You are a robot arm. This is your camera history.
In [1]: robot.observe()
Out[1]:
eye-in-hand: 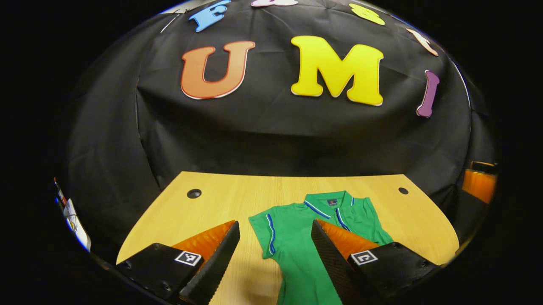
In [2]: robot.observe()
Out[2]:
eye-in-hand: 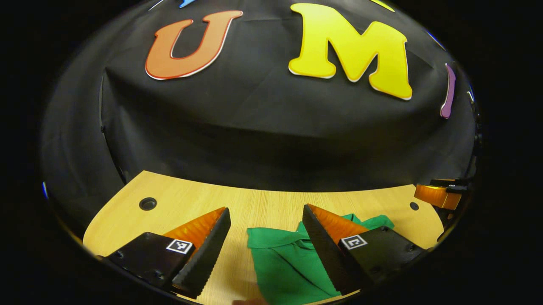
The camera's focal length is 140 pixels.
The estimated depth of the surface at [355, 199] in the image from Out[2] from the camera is 34.7 centimeters.
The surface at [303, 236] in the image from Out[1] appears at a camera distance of 24.5 centimeters.
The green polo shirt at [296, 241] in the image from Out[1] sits 23.5 centimeters from the camera.
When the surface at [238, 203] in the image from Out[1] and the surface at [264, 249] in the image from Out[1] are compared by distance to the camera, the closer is the surface at [264, 249] in the image from Out[1].
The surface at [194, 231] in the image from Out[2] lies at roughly 7.0 centimeters from the camera.
